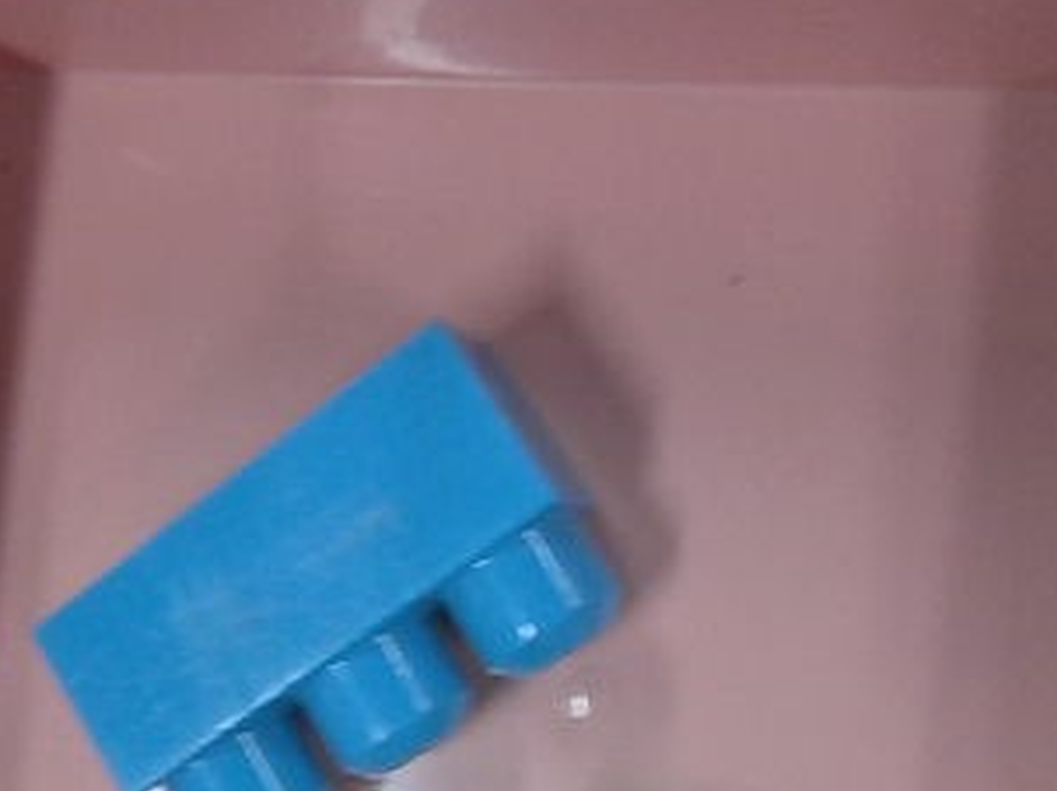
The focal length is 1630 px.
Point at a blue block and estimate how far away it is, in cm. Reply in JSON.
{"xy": [407, 512], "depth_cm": 27.5}
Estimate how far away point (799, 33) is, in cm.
26.6
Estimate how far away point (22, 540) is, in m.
0.339
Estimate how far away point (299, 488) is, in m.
0.282
